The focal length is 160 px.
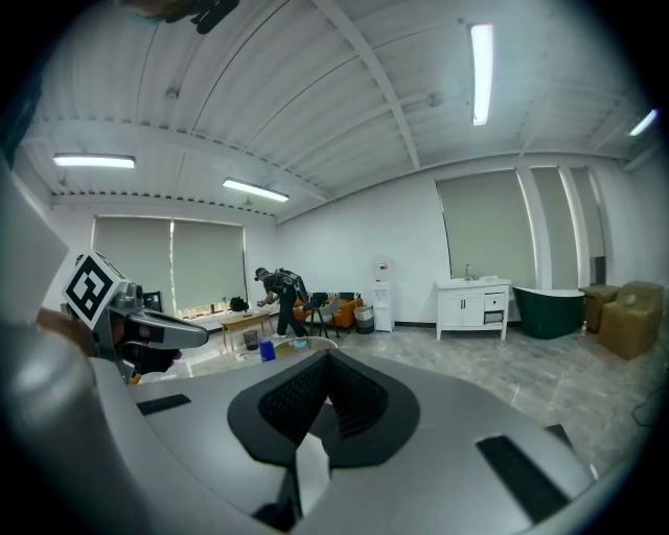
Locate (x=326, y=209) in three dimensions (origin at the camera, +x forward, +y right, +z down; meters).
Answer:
(3.361, -0.112, -1.382)

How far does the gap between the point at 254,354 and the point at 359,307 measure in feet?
6.03

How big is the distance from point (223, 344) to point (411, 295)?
3278mm

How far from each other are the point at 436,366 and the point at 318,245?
120.25 inches

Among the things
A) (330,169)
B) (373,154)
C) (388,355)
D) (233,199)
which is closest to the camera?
(388,355)

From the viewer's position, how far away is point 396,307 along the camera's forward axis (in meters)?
2.62

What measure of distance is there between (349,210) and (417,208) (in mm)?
1300

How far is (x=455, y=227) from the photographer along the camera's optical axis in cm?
208.9

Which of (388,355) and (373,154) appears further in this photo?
(373,154)

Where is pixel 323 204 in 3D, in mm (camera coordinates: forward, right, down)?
(3403, -185, -1528)

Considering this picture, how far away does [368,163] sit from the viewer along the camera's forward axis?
225.5 cm

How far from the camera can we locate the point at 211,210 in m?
2.83

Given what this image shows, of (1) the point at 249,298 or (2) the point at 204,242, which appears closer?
(2) the point at 204,242

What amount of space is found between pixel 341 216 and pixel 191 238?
3.19 metres

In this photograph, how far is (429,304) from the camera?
2.31 metres

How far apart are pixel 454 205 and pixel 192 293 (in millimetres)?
5073

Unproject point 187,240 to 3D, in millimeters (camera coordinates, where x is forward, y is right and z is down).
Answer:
(2553, -2964, -638)

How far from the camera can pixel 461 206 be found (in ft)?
6.57

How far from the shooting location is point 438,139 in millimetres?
1588

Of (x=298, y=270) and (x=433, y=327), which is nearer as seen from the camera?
(x=433, y=327)

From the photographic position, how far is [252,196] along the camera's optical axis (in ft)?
9.44

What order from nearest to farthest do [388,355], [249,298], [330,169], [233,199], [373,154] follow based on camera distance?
[388,355] → [373,154] → [330,169] → [233,199] → [249,298]

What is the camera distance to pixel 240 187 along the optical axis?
6.353ft
